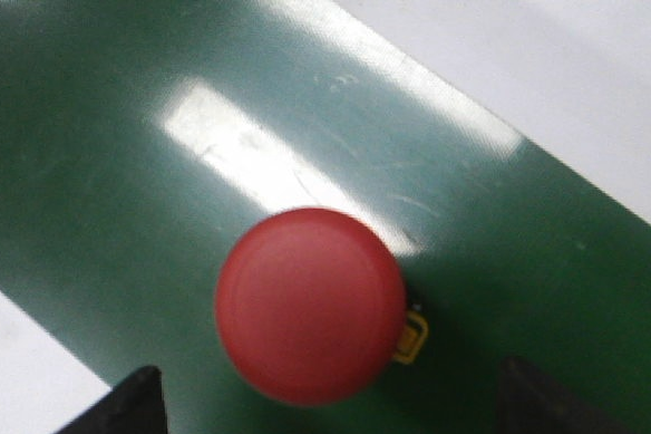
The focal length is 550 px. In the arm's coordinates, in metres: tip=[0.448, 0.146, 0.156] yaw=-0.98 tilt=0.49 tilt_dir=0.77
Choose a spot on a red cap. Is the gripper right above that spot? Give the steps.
Red cap: pixel (309, 304)
Going straight down, the gripper lands at: (341, 405)
Gap right in the picture: about -0.005 m
Gap up in the picture: about 0.021 m
Picture right, in the arm's axes = (cos(yaw), sin(yaw)) = (cos(-0.98), sin(-0.98)) = (0.557, -0.830)
Picture up, in the arm's axes = (-sin(yaw), cos(yaw)) = (0.830, 0.557)
Move = gap right * picture right + gap up * picture up = -0.005 * (0.557, -0.830) + 0.021 * (0.830, 0.557) = (0.015, 0.016) m
Target = tip + move = (0.448, 0.146) + (0.015, 0.016) = (0.463, 0.162) m
Length of the move = sqrt(0.015^2 + 0.016^2) = 0.022 m
Lined up (within 0.02 m)? 0.022 >= 0.02, so no
